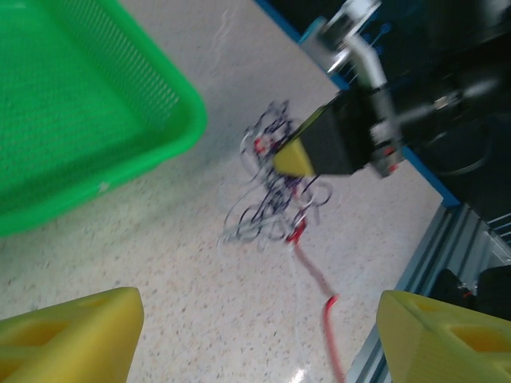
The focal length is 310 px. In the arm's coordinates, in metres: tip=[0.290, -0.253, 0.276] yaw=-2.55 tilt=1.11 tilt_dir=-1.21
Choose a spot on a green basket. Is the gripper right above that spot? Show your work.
Green basket: pixel (98, 108)
Where the gripper would land: (145, 364)
Gap right in the picture: about -0.118 m
Gap up in the picture: about 0.287 m
Picture right, in the arm's axes = (cos(yaw), sin(yaw)) = (cos(-2.55), sin(-2.55)) = (-0.830, -0.558)
Picture up, in the arm's axes = (-sin(yaw), cos(yaw)) = (0.558, -0.830)
Move = gap right * picture right + gap up * picture up = -0.118 * (-0.830, -0.558) + 0.287 * (0.558, -0.830) = (0.258, -0.172) m
New position = tip + move = (0.290, -0.253) + (0.258, -0.172) = (0.548, -0.425) m
Distance to move = sqrt(0.258^2 + (-0.172)^2) = 0.310 m
Lined up (within 0.02 m)? 0.310 >= 0.02, so no
